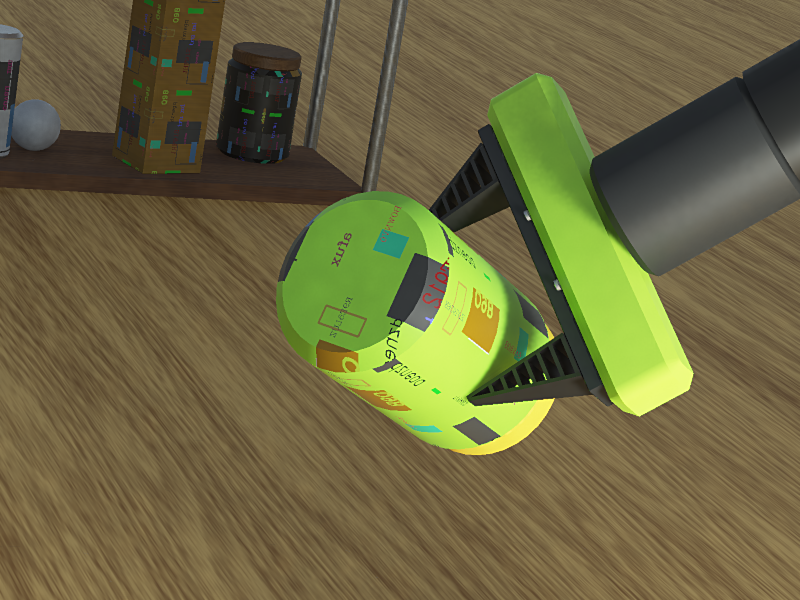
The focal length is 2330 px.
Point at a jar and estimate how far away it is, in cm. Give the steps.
Location: (409, 320)
Endpoints: (365, 401), (476, 253)
Size in pixels = sqrt((476 - 365)^2 + (401 - 253)^2) = 185 px
True size: about 7.2 cm
Distance from the camera = focal length * true size / size in pixels = 2330 * 7.2 / 185 = 90.7 cm
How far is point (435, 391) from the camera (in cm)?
89.6
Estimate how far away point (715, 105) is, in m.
0.878
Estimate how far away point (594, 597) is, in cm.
163.1
